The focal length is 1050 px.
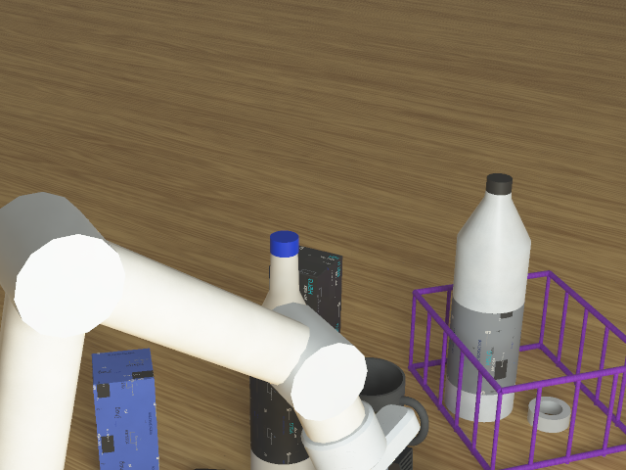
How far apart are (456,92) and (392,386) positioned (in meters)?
1.443

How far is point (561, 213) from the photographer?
1.914 meters

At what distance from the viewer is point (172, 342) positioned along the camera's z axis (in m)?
0.797

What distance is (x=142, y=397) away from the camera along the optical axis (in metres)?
1.162

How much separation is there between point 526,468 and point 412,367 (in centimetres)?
24.3

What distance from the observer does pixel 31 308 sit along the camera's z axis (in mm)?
691

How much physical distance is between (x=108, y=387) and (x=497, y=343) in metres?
0.463

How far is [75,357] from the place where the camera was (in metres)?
0.743

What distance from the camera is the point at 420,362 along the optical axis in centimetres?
142.4

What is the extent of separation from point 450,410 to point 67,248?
76.1cm

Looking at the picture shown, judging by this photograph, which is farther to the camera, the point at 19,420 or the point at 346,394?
the point at 346,394

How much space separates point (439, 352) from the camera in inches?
57.71

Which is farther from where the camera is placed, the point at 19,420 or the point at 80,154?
the point at 80,154

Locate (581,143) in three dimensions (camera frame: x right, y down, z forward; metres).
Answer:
(0.578, -0.197, 2.262)

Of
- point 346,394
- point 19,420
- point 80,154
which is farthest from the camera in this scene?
point 80,154

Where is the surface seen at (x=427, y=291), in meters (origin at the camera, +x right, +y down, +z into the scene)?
(0.150, 0.074, 1.375)

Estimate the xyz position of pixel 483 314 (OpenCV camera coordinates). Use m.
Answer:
(0.204, 0.095, 1.253)

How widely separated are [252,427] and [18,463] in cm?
45.1

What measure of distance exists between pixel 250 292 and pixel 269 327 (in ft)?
2.526

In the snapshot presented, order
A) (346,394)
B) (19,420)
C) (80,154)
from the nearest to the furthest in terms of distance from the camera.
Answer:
(19,420) < (346,394) < (80,154)

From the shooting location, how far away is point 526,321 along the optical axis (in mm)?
1550

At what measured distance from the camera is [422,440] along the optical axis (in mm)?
1223
